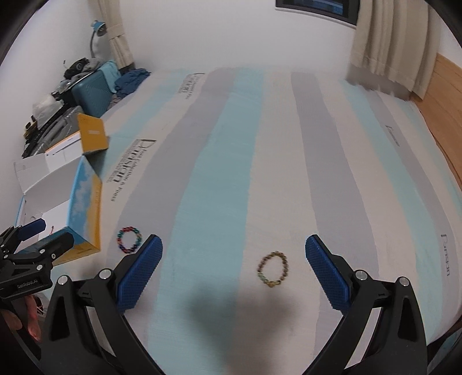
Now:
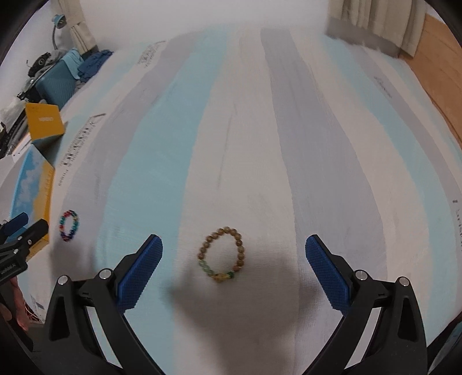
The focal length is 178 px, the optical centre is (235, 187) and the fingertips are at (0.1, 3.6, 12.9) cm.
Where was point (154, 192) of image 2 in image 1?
[220, 223]
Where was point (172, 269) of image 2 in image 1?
[237, 279]
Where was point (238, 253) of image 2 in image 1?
[283, 268]
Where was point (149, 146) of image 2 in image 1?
[210, 183]
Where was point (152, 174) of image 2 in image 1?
[216, 208]
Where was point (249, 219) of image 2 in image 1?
[290, 246]
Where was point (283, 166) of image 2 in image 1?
[312, 209]
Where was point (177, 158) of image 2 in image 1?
[236, 197]
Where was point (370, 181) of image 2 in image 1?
[371, 222]
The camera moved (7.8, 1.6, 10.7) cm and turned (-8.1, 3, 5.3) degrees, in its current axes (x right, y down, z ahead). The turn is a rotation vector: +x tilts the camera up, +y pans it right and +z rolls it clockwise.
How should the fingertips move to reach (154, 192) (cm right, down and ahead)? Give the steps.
Match in image 1: (220, 223)
Lens distortion: too large to triangulate
Estimated depth: about 25.0 cm
Right of the camera: about -12.2 cm
Down from the camera: about 0.8 cm
From the fingertips = (right, down, depth) - fingertips = (-12.2, 0.8, 25.0) - (0.1, 3.6, 12.9) = (-12.3, -2.8, 12.1) cm
Between the fingers? no
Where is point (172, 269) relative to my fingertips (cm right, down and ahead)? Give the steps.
Match in image 1: (237, 279)
Lens distortion: too large to triangulate
Estimated depth: about 19.5 cm
Right of the camera: about -7.9 cm
Down from the camera: about 10.2 cm
From the fingertips = (right, down, depth) - fingertips = (-7.9, 10.2, 19.5) - (0.1, 3.6, 12.9) = (-8.0, 6.6, 6.6) cm
Between the fingers? no
